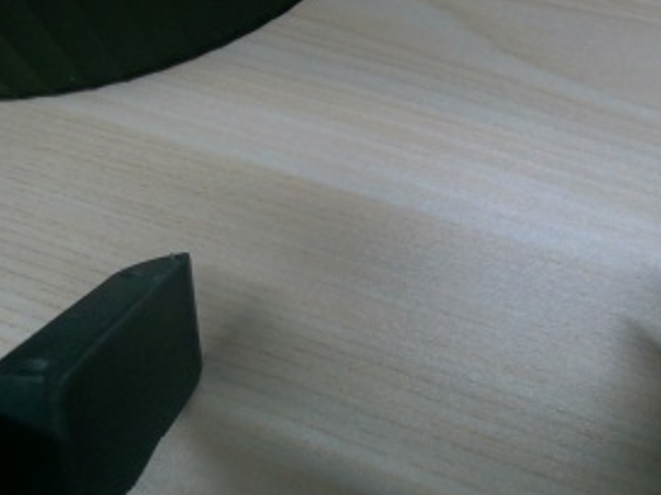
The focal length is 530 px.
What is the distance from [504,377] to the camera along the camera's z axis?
9.6cm

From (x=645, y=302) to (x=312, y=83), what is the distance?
0.300 ft

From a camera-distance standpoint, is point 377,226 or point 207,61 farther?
point 207,61

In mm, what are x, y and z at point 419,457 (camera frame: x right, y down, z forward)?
(16, 37, 93)

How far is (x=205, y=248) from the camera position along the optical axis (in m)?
0.115

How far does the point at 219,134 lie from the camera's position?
128mm

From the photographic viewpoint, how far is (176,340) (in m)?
0.082

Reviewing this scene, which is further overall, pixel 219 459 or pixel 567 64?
pixel 567 64

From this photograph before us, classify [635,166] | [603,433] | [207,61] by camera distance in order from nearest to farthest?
[603,433] < [635,166] < [207,61]

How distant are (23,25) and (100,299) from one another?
78 mm

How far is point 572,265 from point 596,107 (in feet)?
0.144

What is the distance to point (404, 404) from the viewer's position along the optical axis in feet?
0.316

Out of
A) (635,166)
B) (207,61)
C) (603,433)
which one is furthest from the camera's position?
(207,61)

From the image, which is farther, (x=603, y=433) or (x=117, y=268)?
(x=117, y=268)

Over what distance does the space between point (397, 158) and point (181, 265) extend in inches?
2.26

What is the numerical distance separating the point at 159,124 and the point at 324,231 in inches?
1.99

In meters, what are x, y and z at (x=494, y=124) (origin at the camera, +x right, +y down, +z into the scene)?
(0.039, -0.029, 0.121)

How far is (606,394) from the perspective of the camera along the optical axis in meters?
0.093

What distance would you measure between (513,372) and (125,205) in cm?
9.0

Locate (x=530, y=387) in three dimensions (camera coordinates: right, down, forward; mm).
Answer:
(38, 26, 95)

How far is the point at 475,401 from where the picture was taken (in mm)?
95

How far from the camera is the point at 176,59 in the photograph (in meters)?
0.138

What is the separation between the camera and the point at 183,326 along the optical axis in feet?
0.277
